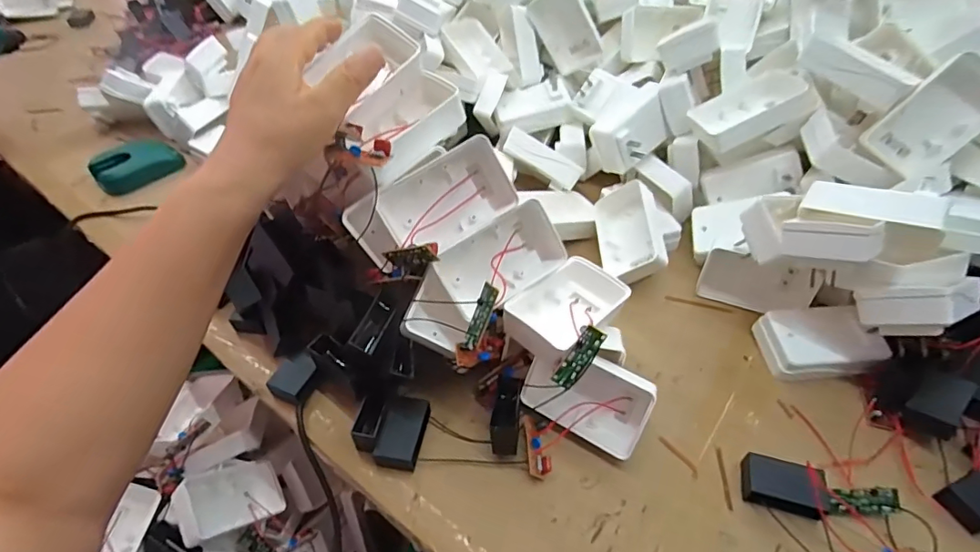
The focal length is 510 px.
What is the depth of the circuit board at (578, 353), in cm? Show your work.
Edges: (597, 328), (559, 386)
Real size: about 4.6 cm
Size in the image = sqrt((597 - 559)^2 + (386 - 328)^2) = 69 px
Distance from the camera = focal length * real size / size in the image = 510 * 4.6 / 69 = 34.0 cm
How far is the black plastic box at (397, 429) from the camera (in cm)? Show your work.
Edges: (412, 397), (392, 468)
Real size: about 5.5 cm
Size in the image = sqrt((412 - 392)^2 + (468 - 397)^2) = 74 px
Distance from the camera = focal length * real size / size in the image = 510 * 5.5 / 74 = 37.9 cm
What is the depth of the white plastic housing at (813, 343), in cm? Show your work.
Edges: (758, 347), (884, 338)
Real size: about 10.4 cm
Size in the image = sqrt((884 - 758)^2 + (347 - 338)^2) = 126 px
Distance from the camera = focal length * real size / size in the image = 510 * 10.4 / 126 = 42.1 cm
